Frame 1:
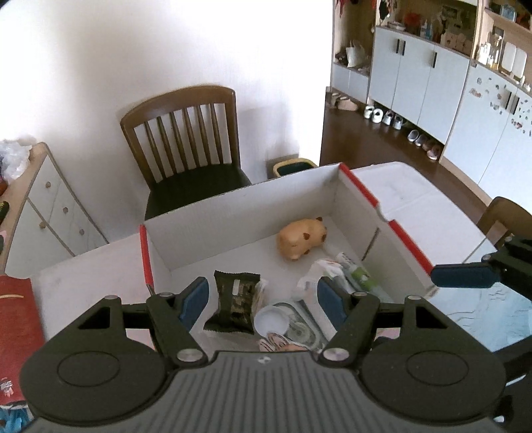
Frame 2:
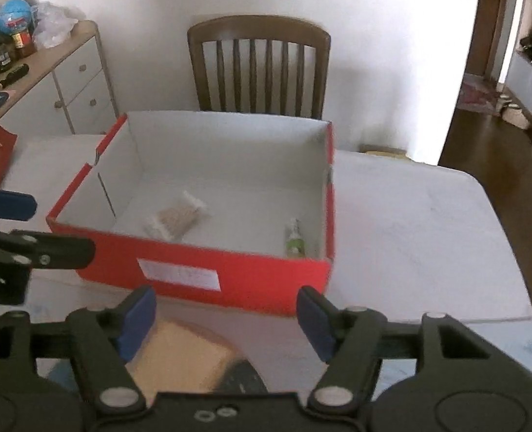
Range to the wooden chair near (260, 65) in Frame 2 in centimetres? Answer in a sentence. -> The distance between the lens and the wooden chair near (260, 65) in Frame 2 is 112.0 cm.
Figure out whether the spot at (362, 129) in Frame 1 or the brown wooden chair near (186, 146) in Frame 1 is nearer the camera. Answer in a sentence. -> Between the brown wooden chair near (186, 146) in Frame 1 and the spot at (362, 129) in Frame 1, the lens is nearest to the brown wooden chair near (186, 146) in Frame 1.
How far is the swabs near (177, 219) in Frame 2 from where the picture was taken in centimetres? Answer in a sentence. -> The z-distance from the camera to the swabs near (177, 219) in Frame 2 is 43.7 cm.
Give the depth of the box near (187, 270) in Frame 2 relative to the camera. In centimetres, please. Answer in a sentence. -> From where the picture was taken, the box near (187, 270) in Frame 2 is about 32.7 cm away.
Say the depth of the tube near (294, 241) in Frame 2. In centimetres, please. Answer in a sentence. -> In camera coordinates, the tube near (294, 241) in Frame 2 has a depth of 41.6 cm.
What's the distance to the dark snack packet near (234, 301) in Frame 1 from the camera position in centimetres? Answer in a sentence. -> From where the picture was taken, the dark snack packet near (234, 301) in Frame 1 is about 26.7 cm away.
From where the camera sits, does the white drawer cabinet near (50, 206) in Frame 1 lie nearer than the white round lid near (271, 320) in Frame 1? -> No.
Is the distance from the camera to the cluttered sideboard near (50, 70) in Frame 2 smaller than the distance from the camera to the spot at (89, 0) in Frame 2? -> Yes.
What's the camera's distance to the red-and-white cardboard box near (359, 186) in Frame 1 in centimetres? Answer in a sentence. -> In camera coordinates, the red-and-white cardboard box near (359, 186) in Frame 1 has a depth of 30.1 cm.
